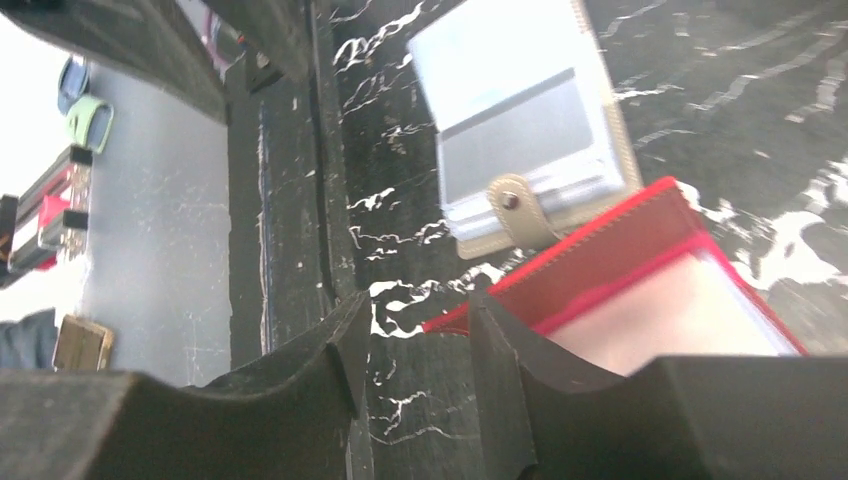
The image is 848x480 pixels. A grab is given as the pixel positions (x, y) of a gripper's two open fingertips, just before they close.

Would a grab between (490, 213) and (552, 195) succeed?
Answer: Yes

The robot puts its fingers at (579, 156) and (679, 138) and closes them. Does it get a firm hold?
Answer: No

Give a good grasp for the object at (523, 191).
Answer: [[482, 220], [562, 195]]

